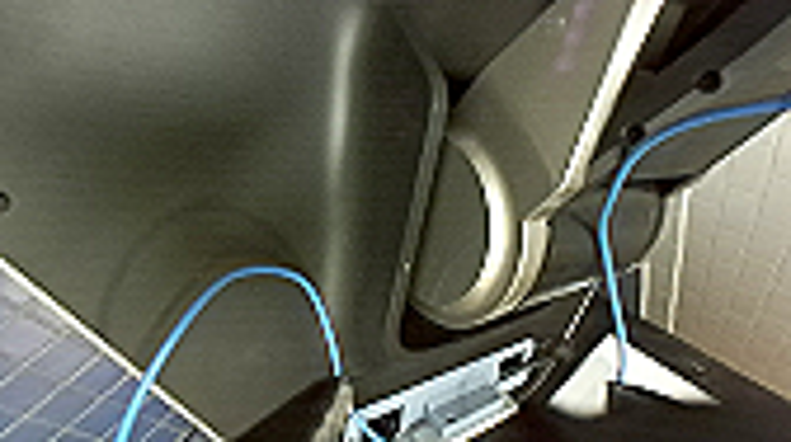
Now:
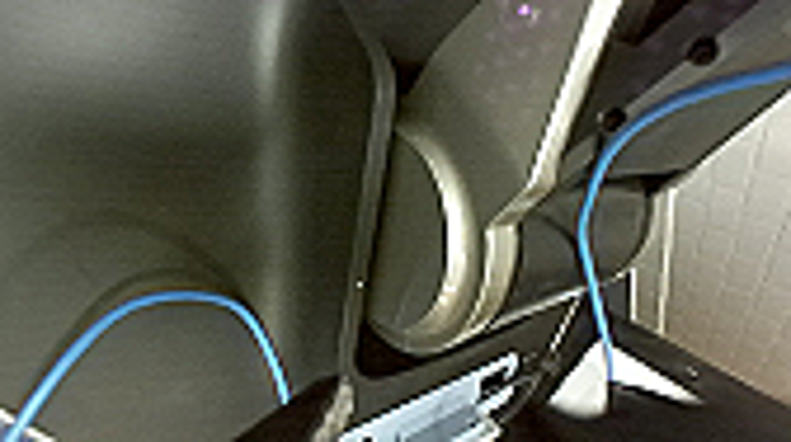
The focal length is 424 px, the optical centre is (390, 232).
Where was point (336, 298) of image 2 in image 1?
[386, 276]
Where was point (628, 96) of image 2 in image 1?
[647, 115]
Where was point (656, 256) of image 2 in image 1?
[669, 255]
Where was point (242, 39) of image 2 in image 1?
[320, 56]
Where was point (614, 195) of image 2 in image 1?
[632, 195]
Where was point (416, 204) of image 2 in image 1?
[462, 198]
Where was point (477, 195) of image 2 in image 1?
[516, 192]
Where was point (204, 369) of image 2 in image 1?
[274, 334]
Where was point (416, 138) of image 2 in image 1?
[464, 143]
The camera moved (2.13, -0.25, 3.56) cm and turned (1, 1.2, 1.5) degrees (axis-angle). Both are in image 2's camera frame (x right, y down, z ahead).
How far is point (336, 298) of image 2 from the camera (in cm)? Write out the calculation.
Same point in image 1: (386, 276)
Lens distortion: small
Without the rotation = (386, 276) rotated by (-1, -1.2, -1.5) degrees = (378, 284)
Disparity in x = 378 - 336 = 42 px
Pixels from centre = 378 - 390 = -12 px
Depth = (focal length * move right - pixels from centre * move ahead) / disparity = (424 * 2.13 - (-12) * 3.56) / 42 = (903.12 - (-42.72)) / 42 = 945.84 / 42 = 22.5 cm
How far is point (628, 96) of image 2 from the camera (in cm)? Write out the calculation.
Same point in image 1: (647, 115)
Lens distortion: small
Without the rotation = (647, 115) rotated by (-1, -1.2, -1.5) degrees = (631, 118)
Disparity in y = 118 - 96 = 22 px
Pixels from centre = 118 - 232 = -114 px
Depth = (focal length * move down - pixels from centre * move ahead) / disparity = (424 * (-0.25) - (-114) * 3.56) / 22 = (-106 - (-405.84)) / 22 = 299.84 / 22 = 13.6 cm
